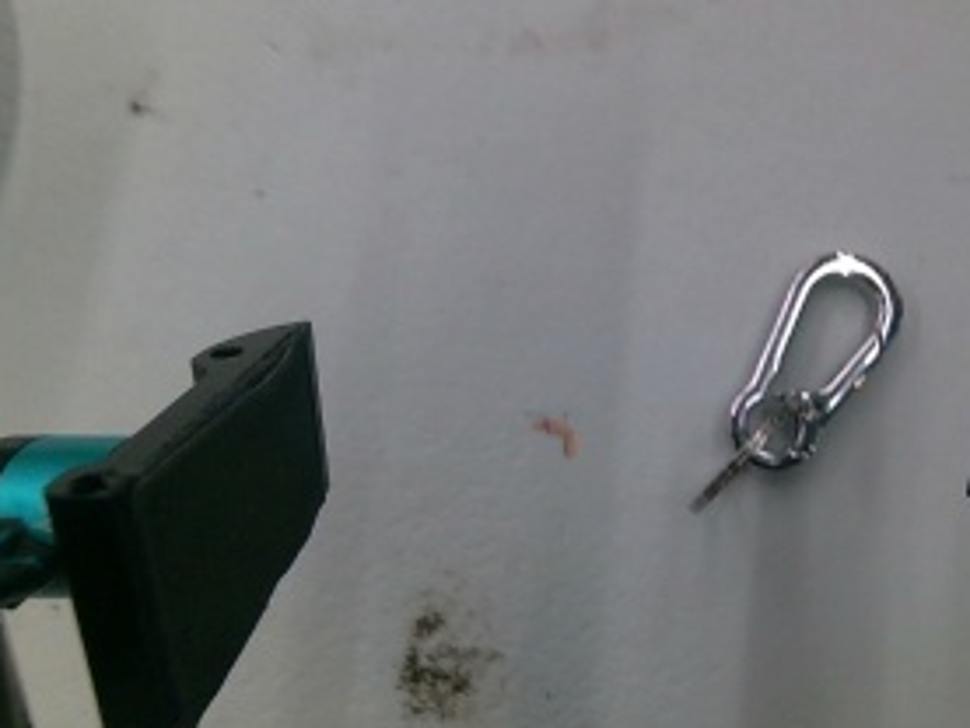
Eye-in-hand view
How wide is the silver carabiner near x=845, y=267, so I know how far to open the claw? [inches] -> 0.8 inches
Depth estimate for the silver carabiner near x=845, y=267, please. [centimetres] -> 16.1 centimetres
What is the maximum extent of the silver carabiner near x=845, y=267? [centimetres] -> 4.6 centimetres
